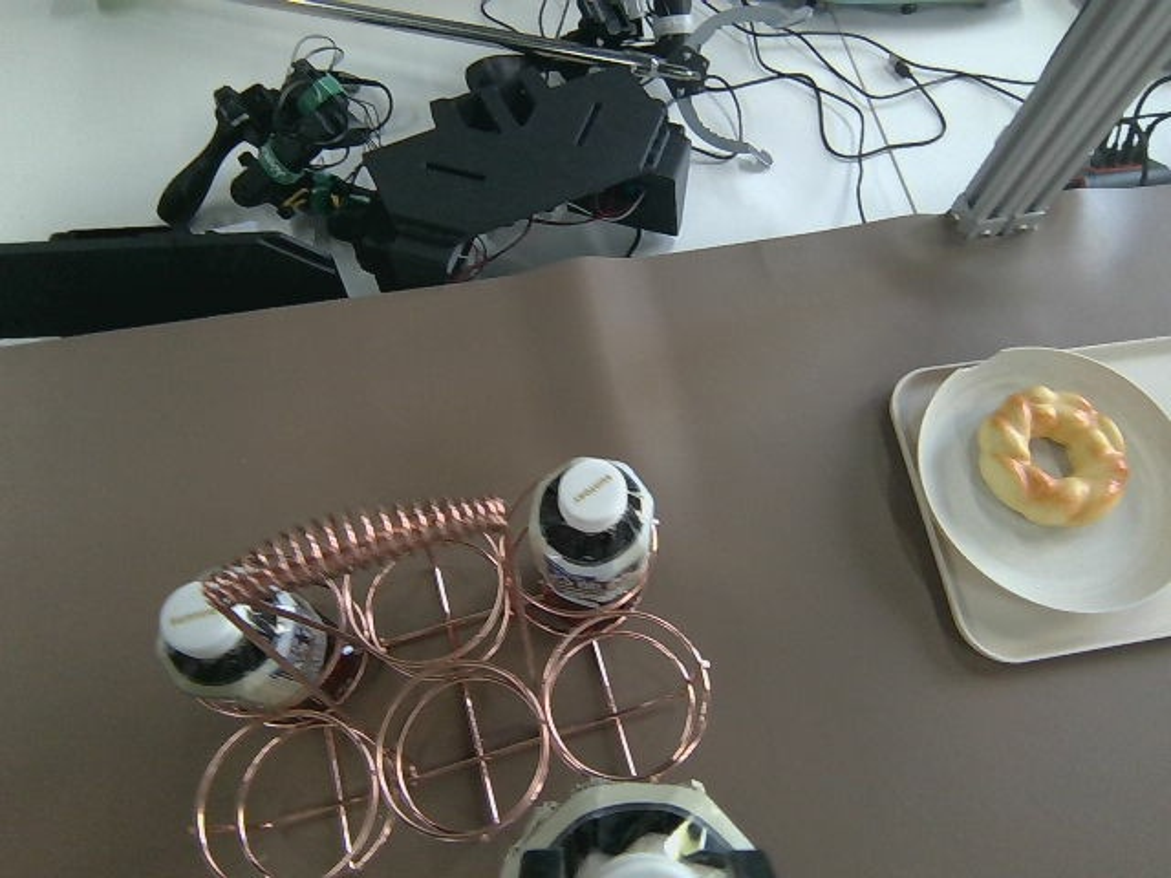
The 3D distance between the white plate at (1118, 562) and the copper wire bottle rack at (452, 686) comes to 46.8 centimetres.
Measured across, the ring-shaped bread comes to 10.0 centimetres.
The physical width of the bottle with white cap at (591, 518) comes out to 5.9 centimetres.
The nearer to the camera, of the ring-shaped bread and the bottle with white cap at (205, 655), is the bottle with white cap.
